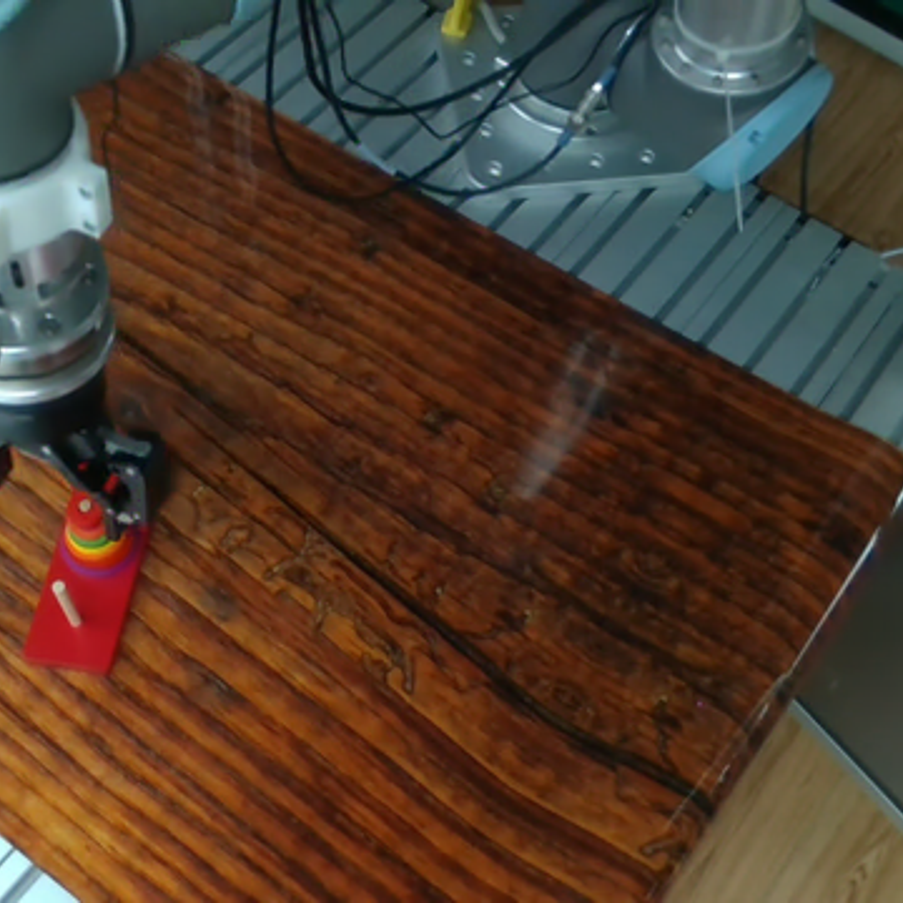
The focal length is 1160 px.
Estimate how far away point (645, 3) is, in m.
0.891
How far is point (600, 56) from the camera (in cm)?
91.5
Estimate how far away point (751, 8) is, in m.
0.763
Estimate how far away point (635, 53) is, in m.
0.895
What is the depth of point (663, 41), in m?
0.849
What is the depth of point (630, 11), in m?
0.895
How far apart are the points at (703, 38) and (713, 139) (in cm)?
8.9
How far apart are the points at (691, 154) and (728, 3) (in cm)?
14.8
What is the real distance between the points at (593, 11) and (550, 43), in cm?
5.2
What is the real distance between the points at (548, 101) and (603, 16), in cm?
10.2
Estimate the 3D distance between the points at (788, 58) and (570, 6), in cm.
17.9
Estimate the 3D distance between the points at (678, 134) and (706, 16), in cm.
11.8
